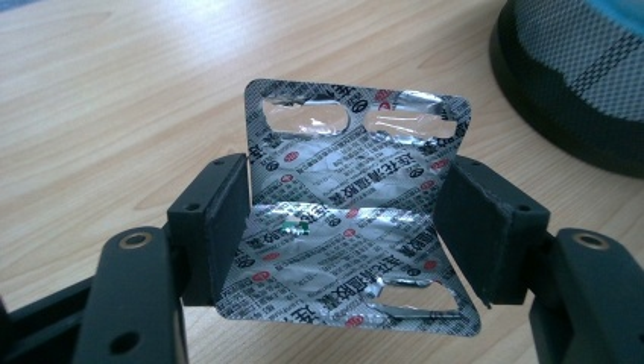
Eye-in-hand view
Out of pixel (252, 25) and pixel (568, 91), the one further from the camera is pixel (252, 25).
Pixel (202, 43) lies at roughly 25.0 cm from the camera.
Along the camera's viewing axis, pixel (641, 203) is 21.2 cm out.
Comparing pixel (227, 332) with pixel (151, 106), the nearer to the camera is pixel (227, 332).
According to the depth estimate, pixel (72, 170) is 19.9 cm from the camera.
